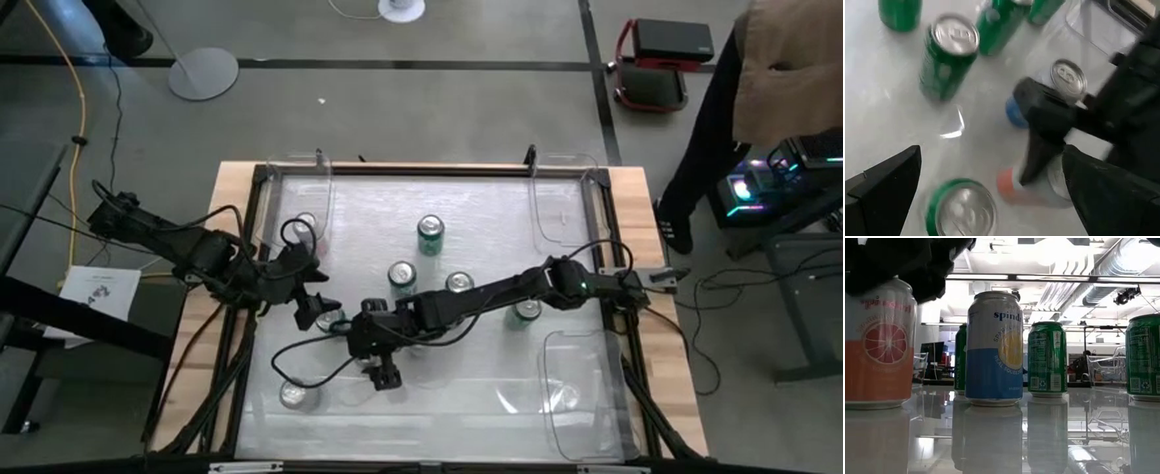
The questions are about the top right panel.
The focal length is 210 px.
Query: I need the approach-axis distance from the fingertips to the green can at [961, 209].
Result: Approximately 50 mm.
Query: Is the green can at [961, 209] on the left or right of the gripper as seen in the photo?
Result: I'd say left.
